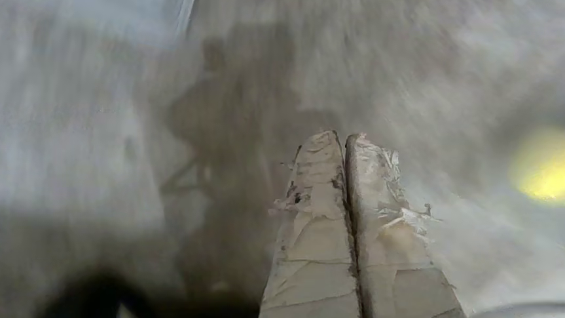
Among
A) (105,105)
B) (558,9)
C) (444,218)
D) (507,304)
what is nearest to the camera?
(558,9)

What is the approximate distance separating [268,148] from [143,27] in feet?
0.471

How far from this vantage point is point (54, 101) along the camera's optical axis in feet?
1.210

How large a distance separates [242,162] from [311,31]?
5.46 inches

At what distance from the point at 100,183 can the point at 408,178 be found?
0.990 feet

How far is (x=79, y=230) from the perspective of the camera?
17.93 inches

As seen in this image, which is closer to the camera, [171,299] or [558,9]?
[558,9]

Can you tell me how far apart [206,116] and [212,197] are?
9.2cm

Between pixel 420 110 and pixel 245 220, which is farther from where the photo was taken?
pixel 245 220

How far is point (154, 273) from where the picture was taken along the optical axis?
0.493 metres

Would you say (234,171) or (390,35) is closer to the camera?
(390,35)

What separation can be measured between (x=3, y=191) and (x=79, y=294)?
0.145 meters

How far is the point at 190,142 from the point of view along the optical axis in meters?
0.388

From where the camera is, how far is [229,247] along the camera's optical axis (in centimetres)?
46.4

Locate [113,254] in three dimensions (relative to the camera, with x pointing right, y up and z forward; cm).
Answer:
(-18.9, -10.7, 47.6)

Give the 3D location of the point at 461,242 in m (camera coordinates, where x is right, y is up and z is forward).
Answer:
(0.200, -0.093, 0.452)

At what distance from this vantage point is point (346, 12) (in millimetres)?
317

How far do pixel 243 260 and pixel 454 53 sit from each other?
1.010 ft

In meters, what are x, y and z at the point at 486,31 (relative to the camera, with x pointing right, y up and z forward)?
(0.159, 0.100, 0.320)

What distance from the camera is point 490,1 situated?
30.8cm

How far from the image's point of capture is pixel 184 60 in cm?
34.3

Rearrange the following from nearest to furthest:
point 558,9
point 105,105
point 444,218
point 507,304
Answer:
point 558,9 < point 105,105 < point 444,218 < point 507,304

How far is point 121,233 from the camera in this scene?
45.6 cm
